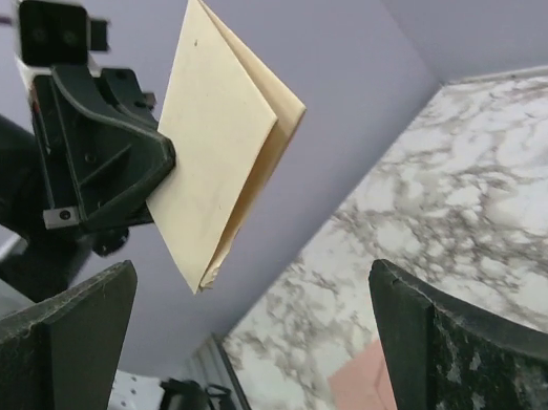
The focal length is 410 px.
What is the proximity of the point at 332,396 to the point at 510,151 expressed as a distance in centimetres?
43.4

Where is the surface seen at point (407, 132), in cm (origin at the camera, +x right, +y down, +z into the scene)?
(27.5, -14.9, 85.4)

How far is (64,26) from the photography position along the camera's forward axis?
26.5 centimetres

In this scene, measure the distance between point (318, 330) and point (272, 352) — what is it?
99 mm

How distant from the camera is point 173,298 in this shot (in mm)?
824

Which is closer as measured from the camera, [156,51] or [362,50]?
[156,51]

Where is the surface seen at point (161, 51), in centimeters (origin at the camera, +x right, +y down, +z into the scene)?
(-20.0, -27.1, 72.9)

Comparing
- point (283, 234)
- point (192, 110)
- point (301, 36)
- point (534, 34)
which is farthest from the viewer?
point (283, 234)

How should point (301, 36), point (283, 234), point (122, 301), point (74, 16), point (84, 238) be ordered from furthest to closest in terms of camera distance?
point (283, 234), point (301, 36), point (84, 238), point (74, 16), point (122, 301)

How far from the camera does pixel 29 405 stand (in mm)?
81

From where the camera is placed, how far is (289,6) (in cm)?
79.2

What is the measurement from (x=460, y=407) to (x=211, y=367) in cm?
77.5

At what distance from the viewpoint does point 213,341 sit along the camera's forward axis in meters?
0.841

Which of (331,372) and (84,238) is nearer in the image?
(84,238)

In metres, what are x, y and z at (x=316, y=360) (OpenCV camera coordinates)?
(0.063, 0.229, 0.601)

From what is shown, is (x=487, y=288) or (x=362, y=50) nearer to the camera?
(x=487, y=288)

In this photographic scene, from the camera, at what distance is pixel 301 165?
0.861 metres

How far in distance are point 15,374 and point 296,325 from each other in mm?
642

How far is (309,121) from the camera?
0.849m

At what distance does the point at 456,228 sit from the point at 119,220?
0.492 metres

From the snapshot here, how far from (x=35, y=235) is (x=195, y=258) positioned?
0.218 m

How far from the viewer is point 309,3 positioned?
31.65 inches

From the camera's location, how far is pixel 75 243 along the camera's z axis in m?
0.341
